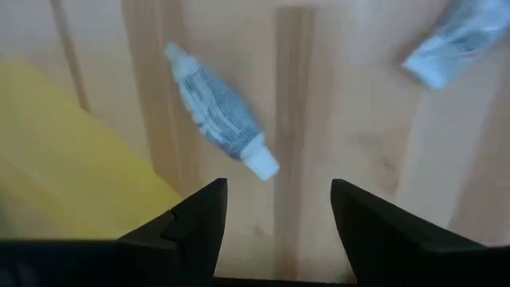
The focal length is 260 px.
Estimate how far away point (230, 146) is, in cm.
16.1
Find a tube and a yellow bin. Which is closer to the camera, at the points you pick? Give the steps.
Tube: pixel (219, 112), depth ≈ 15.5 cm
Yellow bin: pixel (55, 159), depth ≈ 19.5 cm
Depths: 15.5 < 19.5
Closer: tube
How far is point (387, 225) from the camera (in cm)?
6.6
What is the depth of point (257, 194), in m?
0.199
